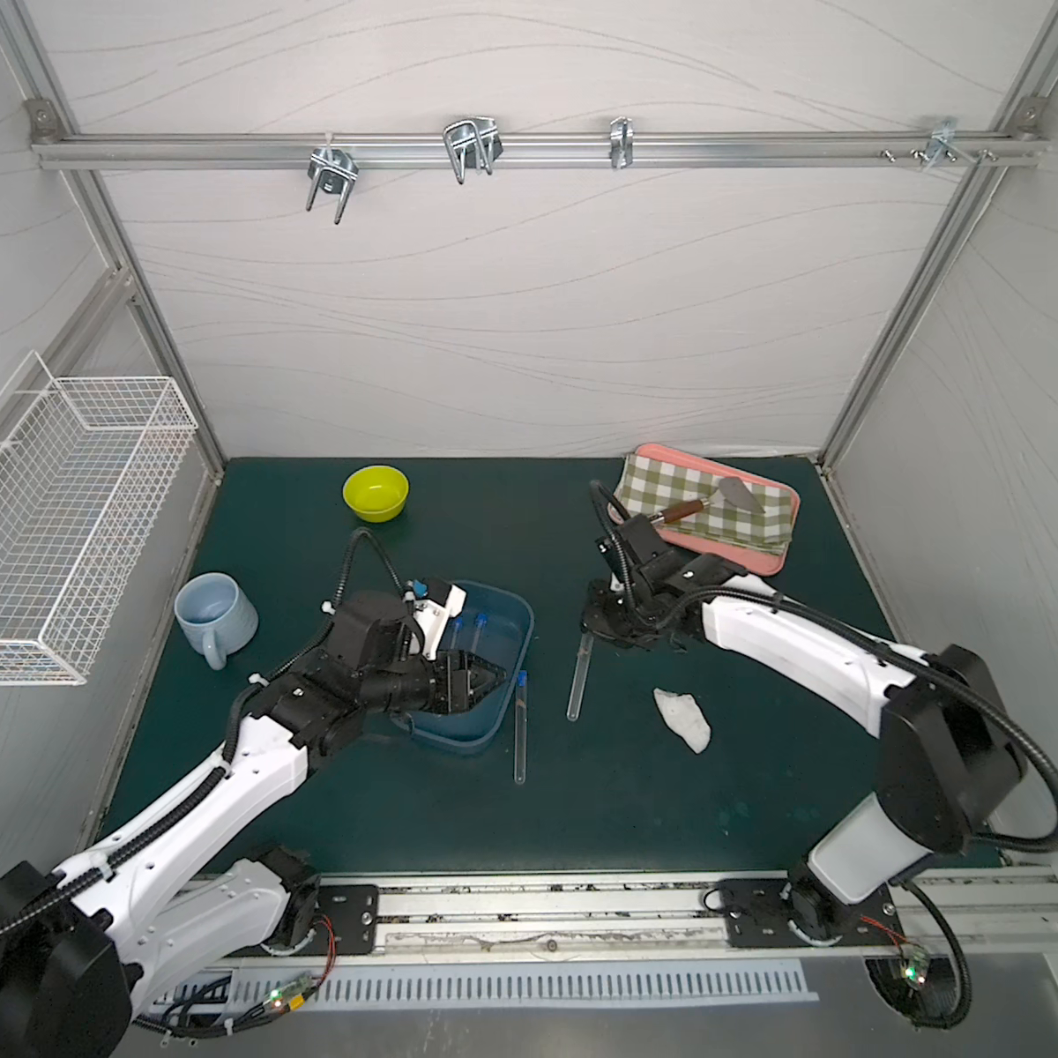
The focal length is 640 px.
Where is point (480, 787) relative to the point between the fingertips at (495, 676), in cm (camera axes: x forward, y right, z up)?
9.4, -2.2, -17.1
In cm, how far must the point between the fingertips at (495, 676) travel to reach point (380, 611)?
20.6
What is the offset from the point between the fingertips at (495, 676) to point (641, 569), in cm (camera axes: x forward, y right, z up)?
-8.5, 15.4, 13.3
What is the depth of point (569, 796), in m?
0.854
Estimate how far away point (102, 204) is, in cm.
87.1
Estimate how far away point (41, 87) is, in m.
0.762
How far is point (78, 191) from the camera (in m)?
0.852
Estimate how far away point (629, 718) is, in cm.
90.5
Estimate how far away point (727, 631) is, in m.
0.592
